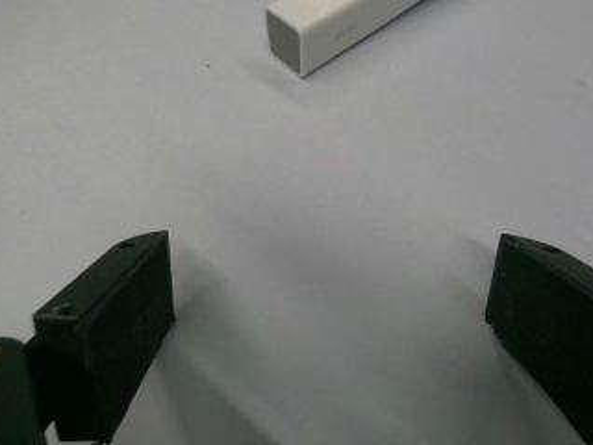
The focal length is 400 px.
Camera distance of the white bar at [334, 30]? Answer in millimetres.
Looks like 134 millimetres.
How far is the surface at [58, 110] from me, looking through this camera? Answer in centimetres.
It's about 13.6 centimetres away.
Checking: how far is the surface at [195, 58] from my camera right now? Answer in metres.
About 0.148 metres from the camera.
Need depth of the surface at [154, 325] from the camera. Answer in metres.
It's about 0.078 metres away.
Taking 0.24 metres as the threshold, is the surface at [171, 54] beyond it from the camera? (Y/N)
N
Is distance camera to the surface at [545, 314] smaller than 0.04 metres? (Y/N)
N
